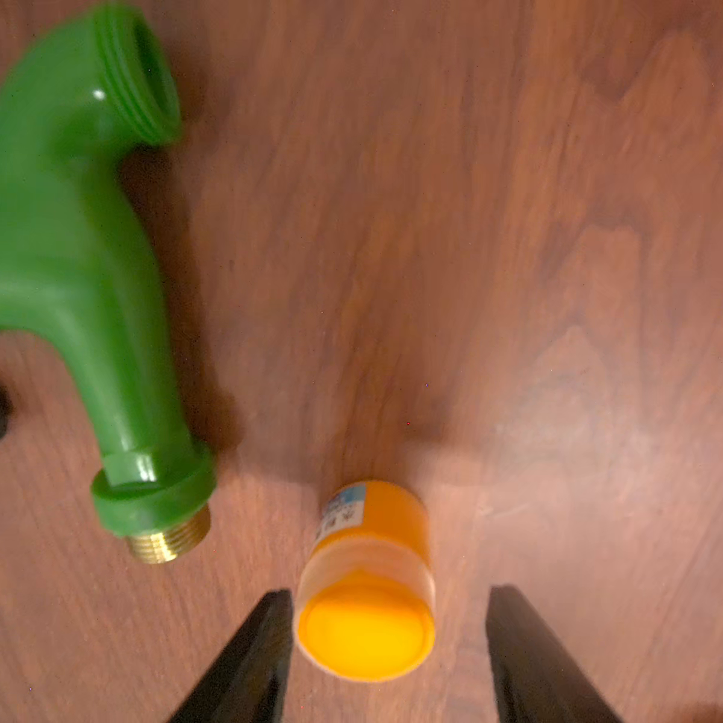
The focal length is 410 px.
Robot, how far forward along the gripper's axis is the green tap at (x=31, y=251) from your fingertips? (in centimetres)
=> Approximately 1.2 cm.
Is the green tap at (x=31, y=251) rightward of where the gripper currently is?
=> No.
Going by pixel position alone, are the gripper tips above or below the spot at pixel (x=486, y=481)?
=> Below.
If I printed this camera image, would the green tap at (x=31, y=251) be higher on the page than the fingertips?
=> Yes.
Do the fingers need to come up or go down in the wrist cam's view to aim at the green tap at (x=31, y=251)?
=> Up.
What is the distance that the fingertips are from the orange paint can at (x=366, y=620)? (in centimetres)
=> Approximately 1.2 cm.
